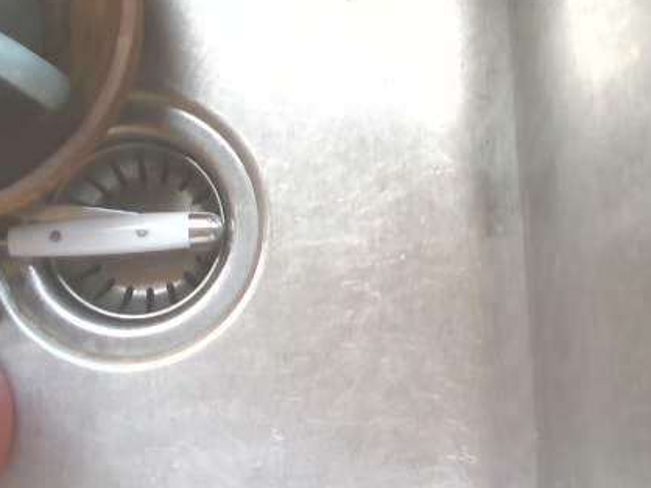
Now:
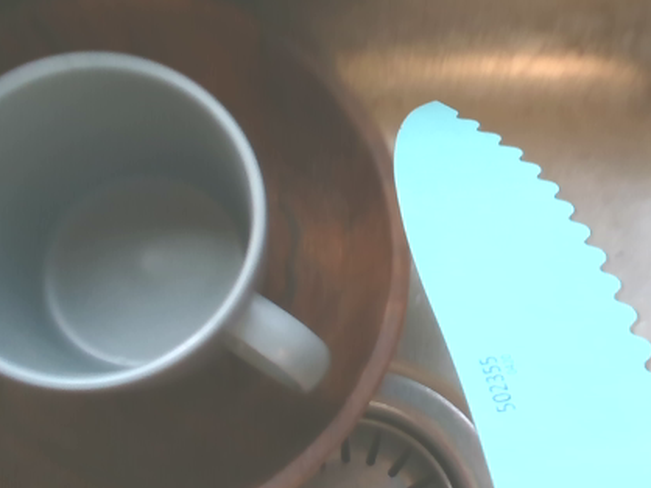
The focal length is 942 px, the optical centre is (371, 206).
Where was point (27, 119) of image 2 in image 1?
out of view
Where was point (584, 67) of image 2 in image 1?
out of view
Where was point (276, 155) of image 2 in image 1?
out of view
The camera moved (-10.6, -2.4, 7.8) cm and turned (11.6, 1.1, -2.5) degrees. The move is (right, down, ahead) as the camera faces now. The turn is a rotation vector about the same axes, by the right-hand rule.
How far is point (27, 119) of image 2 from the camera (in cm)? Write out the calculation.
In image 1: out of view, so can't triangulate
Depth by eye ≈ 27.0 cm
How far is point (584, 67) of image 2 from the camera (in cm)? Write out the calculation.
In image 1: out of view, so can't triangulate
Depth by eye ≈ 35.9 cm
